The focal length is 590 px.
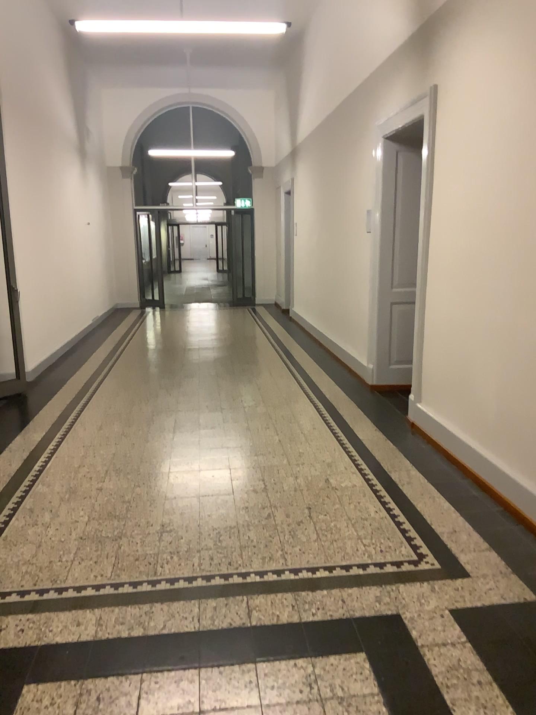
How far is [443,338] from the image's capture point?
4156 millimetres

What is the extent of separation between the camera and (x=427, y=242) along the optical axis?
4395mm

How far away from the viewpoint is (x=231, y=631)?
2277mm

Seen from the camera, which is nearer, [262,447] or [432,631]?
[432,631]

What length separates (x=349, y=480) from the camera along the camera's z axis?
3.64 m

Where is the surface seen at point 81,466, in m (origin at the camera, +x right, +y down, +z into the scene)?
(-1.22, 0.77, 3.89)

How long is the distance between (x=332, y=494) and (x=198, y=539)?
882mm

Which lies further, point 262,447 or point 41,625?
point 262,447

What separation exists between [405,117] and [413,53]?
471 millimetres

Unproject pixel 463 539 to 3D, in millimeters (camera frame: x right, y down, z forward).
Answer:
(969, 933, 2918)

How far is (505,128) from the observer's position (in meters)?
3.20

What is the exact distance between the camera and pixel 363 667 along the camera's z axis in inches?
81.9

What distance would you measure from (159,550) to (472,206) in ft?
8.81

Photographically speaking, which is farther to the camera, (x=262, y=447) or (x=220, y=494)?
(x=262, y=447)

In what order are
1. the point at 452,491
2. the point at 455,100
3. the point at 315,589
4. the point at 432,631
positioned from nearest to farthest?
1. the point at 432,631
2. the point at 315,589
3. the point at 452,491
4. the point at 455,100

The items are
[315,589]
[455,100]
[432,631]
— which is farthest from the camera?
[455,100]

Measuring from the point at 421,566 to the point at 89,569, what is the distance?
4.96 ft

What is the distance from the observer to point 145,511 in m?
3.27

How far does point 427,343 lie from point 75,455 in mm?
2660

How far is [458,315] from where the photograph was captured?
3.90 metres

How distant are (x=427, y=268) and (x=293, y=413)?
1593 millimetres

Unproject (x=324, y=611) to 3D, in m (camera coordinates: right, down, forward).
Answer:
(0.23, 1.06, 2.39)

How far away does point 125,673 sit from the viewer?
206 cm
